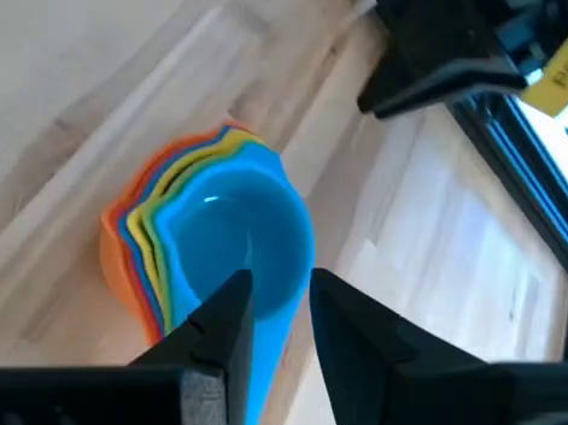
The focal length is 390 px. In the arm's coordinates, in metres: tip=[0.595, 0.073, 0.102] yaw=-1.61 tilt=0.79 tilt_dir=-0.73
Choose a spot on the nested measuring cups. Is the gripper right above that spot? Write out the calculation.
Nested measuring cups: at (211, 246)
Spot straight below the gripper: (159, 292)
Error right in the picture ≈ 0.000 m
Error up in the picture ≈ 0.017 m
Picture right, in the arm's axes = (cos(yaw), sin(yaw)) = (cos(-1.61), sin(-1.61)) = (-0.039, -0.999)
Picture up, in the arm's axes = (-sin(yaw), cos(yaw)) = (0.999, -0.039)
Move = error right × picture right + error up × picture up = 0.000 × (-0.039, -0.999) + 0.017 × (0.999, -0.039) = (0.017, -0.001) m
Goal = tip + move = (0.595, 0.073) + (0.017, -0.001) = (0.612, 0.072) m
Distance to move = √(0.017² + (-0.001)²) = 0.017 m
Lined up (within 0.02 m)? 0.017 < 0.02, so yes
